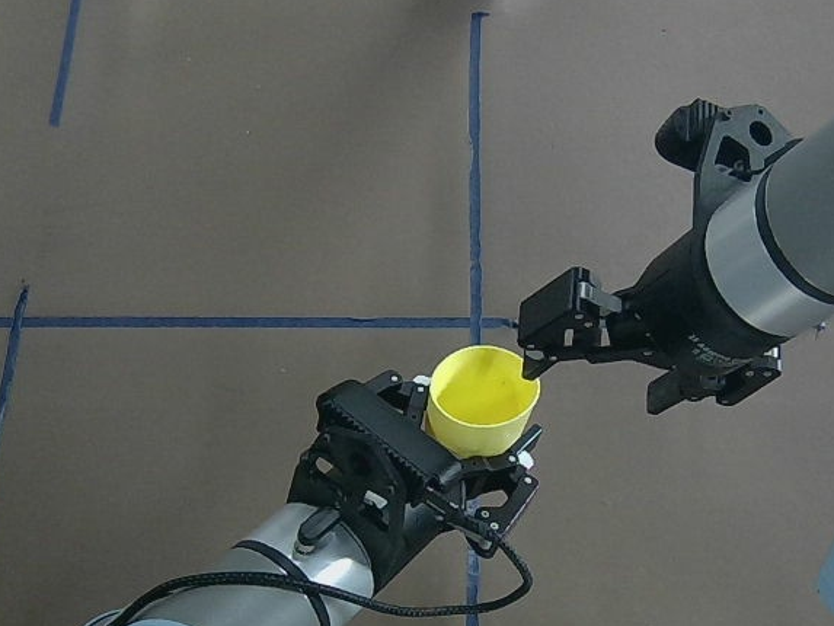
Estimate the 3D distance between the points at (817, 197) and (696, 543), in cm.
44.7
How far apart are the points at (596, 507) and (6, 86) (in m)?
0.698
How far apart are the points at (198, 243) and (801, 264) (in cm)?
63.7
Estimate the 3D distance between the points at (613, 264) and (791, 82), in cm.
27.1
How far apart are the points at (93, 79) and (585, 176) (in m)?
0.483
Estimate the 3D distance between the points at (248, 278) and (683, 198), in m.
0.405
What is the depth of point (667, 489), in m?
0.844
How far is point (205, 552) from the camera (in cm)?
82.2
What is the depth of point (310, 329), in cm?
89.4
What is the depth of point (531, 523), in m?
0.832
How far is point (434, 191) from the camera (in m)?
0.945
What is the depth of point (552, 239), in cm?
92.8
